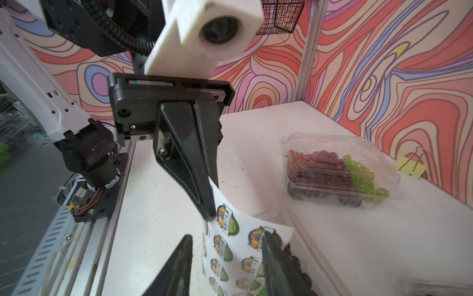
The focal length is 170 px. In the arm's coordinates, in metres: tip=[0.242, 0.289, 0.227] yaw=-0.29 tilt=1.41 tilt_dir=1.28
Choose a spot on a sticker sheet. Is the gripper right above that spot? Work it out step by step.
Sticker sheet: pixel (232, 255)
Going straight down, the gripper lands at: (228, 268)
Offset right in the picture ≈ 0.003 m
Offset up in the picture ≈ 0.004 m
Picture right, in the arm's axes = (cos(yaw), sin(yaw)) = (cos(-0.29), sin(-0.29)) = (0.958, -0.286)
Picture up, in the arm's axes = (-sin(yaw), cos(yaw)) = (0.286, 0.958)
Move = offset right × picture right + offset up × picture up = 0.003 × (0.958, -0.286) + 0.004 × (0.286, 0.958) = (0.004, 0.003) m
Target = tip + move = (0.242, 0.289) + (0.004, 0.003) = (0.246, 0.292) m
Distance to move = √(0.004² + 0.003²) = 0.005 m
Lined up (within 0.02 m)? 0.005 < 0.02, so yes
